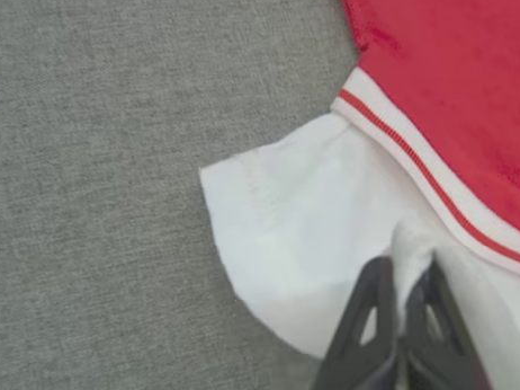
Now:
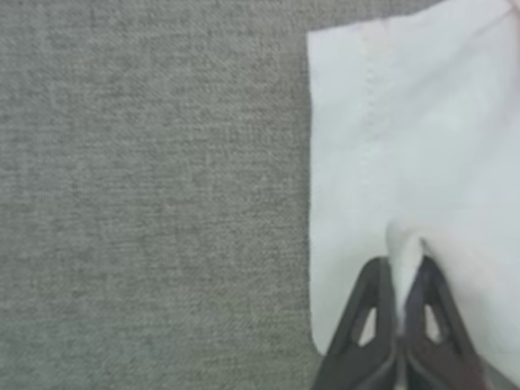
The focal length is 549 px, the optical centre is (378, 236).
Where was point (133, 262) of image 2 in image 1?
[90, 363]
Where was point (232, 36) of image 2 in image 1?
[147, 182]
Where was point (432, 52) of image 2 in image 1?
[295, 166]
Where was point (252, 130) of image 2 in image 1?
[171, 247]
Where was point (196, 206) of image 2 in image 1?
[134, 312]
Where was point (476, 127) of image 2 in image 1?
[340, 214]
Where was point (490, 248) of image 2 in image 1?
hidden
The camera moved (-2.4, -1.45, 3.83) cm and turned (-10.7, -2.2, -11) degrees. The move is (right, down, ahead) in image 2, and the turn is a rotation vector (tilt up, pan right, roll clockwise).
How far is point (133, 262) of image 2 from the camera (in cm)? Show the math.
In image 1: (90, 363)
Lens distortion: small
Without the rotation = (90, 363) rotated by (10.7, 2.2, 11) degrees = (112, 205)
Shift in y = 205 - 262 = -57 px
Pixels from centre = 205 - 236 = -31 px
Depth = (focal length · move down - pixels from centre · move ahead) / shift = (549 · (-1.45) - (-31) · 3.83) / (-57) = (-796.05 - (-118.73)) / (-57) = -677.32 / (-57) = 11.9 cm
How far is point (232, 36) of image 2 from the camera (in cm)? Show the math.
In image 1: (147, 182)
Lens distortion: small
Without the rotation = (147, 182) rotated by (10.7, 2.2, 11) degrees = (187, 34)
Shift in x = 187 - 232 = -45 px
Pixels from centre = 187 - 378 = -191 px
Depth = (focal length · move right - pixels from centre · move ahead) / shift = (549 · (-2.4) - (-191) · 3.83) / (-45) = (-1317.6 - (-731.53)) / (-45) = -586.07 / (-45) = 13.0 cm
